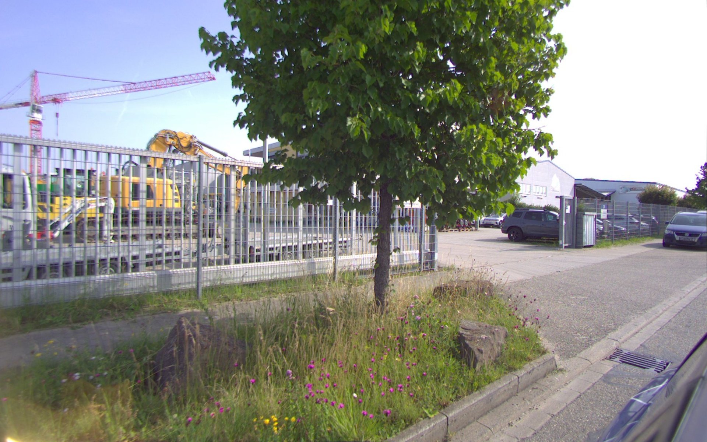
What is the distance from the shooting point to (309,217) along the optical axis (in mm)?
6938

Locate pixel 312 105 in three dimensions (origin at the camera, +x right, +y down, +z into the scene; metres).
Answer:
(-0.22, -0.66, 2.26)

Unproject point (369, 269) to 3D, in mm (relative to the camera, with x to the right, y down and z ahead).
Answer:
(494, 1183, 8558)

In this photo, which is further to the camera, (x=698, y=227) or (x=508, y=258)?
(x=698, y=227)

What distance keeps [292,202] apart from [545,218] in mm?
17898

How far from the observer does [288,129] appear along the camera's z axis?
10.5 ft

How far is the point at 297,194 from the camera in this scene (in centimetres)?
324

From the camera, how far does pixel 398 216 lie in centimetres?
384

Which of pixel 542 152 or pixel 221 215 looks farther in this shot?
pixel 221 215

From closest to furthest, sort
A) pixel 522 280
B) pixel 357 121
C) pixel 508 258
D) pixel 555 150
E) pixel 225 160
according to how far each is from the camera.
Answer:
pixel 357 121 → pixel 555 150 → pixel 225 160 → pixel 522 280 → pixel 508 258

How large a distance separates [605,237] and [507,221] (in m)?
4.29

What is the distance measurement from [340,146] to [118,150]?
11.9 feet

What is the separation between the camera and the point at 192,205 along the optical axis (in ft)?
18.1

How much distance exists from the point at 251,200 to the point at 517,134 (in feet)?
13.1

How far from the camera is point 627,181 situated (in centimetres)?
6817

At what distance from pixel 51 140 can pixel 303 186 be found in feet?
10.8

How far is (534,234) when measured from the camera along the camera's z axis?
18421mm

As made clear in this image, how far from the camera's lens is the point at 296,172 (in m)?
3.22

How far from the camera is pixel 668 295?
691cm

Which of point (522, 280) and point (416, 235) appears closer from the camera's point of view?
point (522, 280)

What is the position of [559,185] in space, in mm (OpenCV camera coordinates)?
(31442, -4529, 54404)

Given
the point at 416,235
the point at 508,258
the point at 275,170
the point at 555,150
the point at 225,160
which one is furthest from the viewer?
the point at 508,258

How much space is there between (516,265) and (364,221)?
16.2 ft
